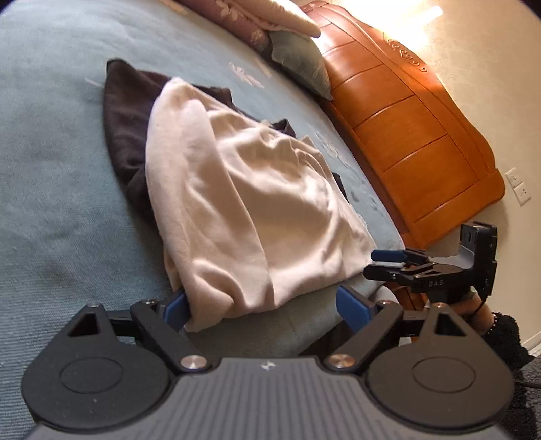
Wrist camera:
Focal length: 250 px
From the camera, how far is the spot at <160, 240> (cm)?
Roughly 15.5 centimetres.

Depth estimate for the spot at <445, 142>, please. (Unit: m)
Maybe 0.874 metres.

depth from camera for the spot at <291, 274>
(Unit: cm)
About 22.8 centimetres.

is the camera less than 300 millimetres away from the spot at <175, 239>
Yes.

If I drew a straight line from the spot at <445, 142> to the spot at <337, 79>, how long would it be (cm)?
The distance is about 65.0 centimetres.

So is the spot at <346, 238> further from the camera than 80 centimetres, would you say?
No.

